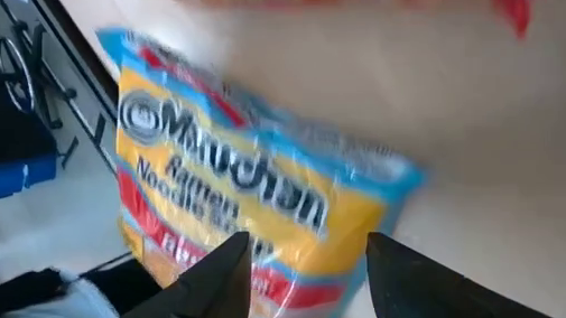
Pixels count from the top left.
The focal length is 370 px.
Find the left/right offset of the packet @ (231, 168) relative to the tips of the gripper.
2.8 cm left
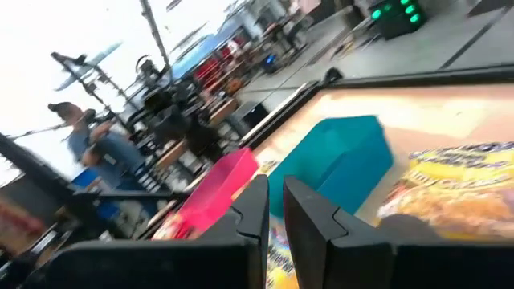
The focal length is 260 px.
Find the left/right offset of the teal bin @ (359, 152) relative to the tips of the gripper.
11.5 cm right
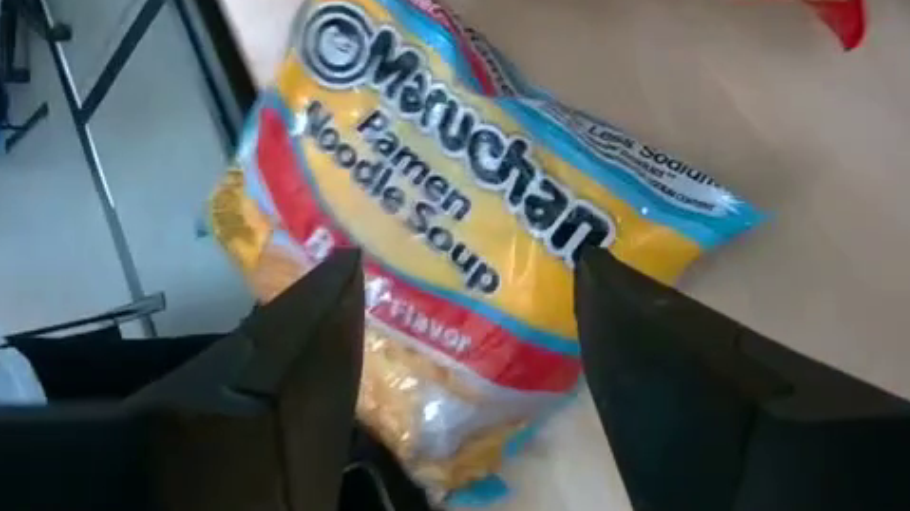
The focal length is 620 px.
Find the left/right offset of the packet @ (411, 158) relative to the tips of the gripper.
1.4 cm left
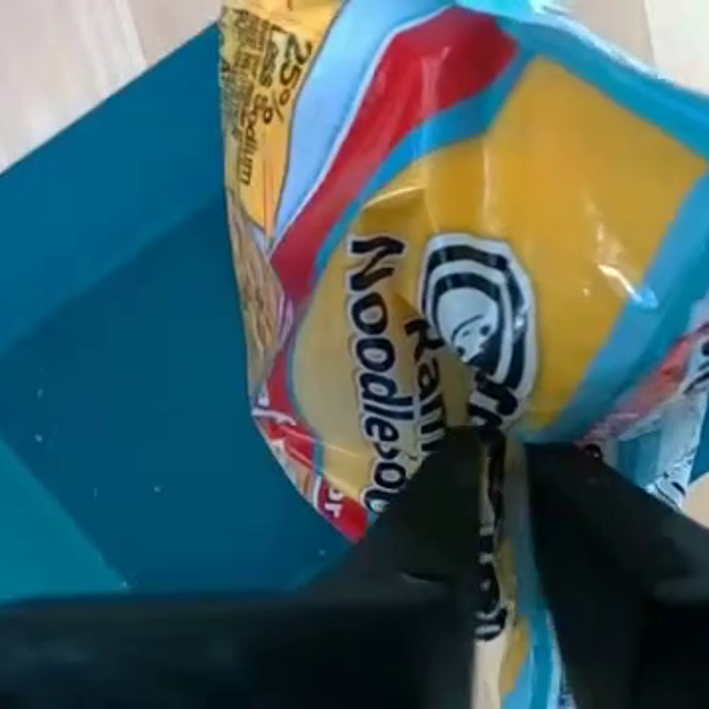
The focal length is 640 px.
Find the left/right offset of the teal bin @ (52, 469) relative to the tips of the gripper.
12.8 cm left
